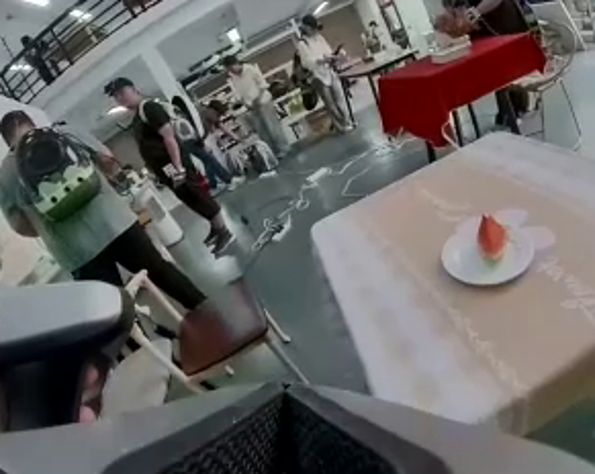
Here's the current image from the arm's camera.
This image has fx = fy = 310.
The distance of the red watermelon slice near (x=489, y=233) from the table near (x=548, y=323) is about 0.17 metres.
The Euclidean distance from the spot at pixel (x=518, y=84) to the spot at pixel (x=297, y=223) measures 1.77 metres.
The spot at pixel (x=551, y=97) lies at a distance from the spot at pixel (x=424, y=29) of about 4.61 metres.
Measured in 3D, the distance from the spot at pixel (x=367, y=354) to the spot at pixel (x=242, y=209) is 3.02 metres.
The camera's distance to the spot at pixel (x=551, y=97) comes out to 2.25 metres.
